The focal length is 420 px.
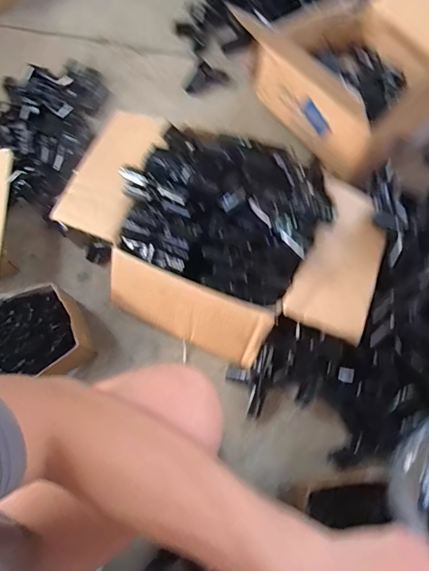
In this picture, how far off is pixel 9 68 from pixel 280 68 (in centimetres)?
66.2

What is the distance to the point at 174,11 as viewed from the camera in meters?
1.297

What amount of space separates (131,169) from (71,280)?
0.266 meters

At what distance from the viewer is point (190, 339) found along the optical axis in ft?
2.637

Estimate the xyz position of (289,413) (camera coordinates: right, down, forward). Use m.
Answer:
(0.137, 0.233, 0.769)

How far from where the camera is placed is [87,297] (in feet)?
2.791

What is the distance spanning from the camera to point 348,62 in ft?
3.157

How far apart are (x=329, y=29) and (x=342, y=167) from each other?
36.4 cm

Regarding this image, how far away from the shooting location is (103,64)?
107.3cm

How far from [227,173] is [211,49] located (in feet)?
1.561

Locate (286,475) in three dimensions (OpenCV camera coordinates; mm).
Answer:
(126, 333, 736)

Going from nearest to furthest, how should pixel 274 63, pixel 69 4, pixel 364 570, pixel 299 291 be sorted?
pixel 364 570
pixel 299 291
pixel 274 63
pixel 69 4

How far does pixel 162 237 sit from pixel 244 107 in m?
0.493

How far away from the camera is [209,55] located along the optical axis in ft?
3.443

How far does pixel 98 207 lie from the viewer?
75.6 centimetres

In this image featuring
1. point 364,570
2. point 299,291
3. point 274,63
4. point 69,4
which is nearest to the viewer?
point 364,570

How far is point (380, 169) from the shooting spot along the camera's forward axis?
33.21 inches

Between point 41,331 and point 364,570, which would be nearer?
point 364,570

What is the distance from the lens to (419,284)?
0.742 meters

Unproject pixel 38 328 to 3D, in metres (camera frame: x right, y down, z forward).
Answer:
(-0.321, 0.079, 0.772)

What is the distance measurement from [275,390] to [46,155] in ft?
2.221

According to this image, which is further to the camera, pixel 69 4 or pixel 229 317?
pixel 69 4

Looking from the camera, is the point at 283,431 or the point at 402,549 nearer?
the point at 402,549
